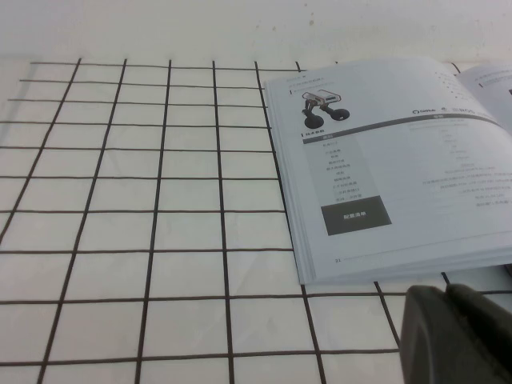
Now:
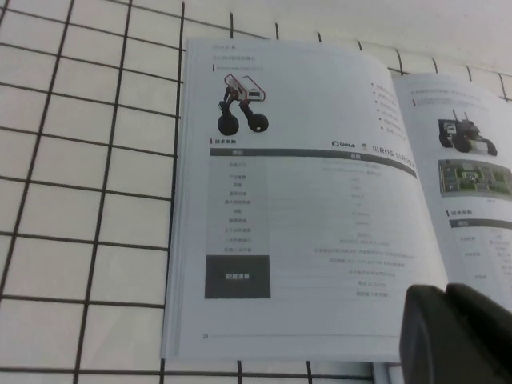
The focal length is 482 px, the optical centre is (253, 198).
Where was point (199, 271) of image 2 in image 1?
[317, 219]
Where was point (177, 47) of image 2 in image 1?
[257, 87]
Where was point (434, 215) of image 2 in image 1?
out of view
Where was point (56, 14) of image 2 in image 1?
[159, 82]
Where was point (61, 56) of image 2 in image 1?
[168, 104]
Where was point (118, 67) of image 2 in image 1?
[214, 105]
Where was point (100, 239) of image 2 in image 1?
[225, 209]
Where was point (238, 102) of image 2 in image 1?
[318, 107]
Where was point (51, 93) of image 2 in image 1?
[165, 125]
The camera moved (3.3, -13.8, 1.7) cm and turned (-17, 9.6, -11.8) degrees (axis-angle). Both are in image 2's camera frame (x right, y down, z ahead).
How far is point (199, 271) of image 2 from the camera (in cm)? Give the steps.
In image 1: (317, 219)
Lens distortion: small
Corrected for the turn = (317, 219) rotated by (17, -9.6, 11.8) degrees = (246, 79)
Parallax in y = 79 - 271 = -192 px
Pixels from centre = 79 - 198 = -119 px
Depth = (focal length * move down - pixels from centre * move ahead) / parallax = (482 * (-13.8) - (-119) * 1.7) / (-192) = (-6651.6 - (-202.3)) / (-192) = -6449.3 / (-192) = 33.6 cm
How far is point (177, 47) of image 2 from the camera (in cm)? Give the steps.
In image 1: (257, 87)
Lens distortion: small
Corrected for the turn = (257, 87) rotated by (17, -9.6, 11.8) degrees = (213, -86)
Parallax in y = -86 - 47 = -133 px
Pixels from centre = -86 - 198 = -284 px
Depth = (focal length * move down - pixels from centre * move ahead) / parallax = (482 * (-13.8) - (-284) * 1.7) / (-133) = (-6651.6 - (-482.8)) / (-133) = -6168.8 / (-133) = 46.4 cm
